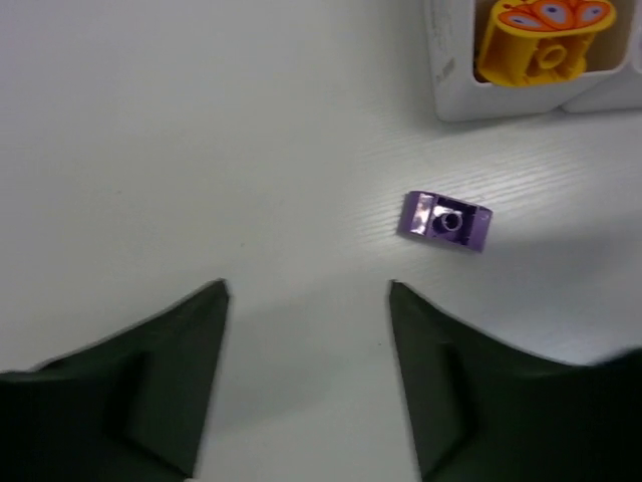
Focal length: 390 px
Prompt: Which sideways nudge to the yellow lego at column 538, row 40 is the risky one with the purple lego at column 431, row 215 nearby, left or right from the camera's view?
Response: left

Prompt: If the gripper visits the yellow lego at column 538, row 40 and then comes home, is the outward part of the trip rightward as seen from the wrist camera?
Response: yes

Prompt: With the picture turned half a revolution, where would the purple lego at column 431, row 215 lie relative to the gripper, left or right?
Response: left

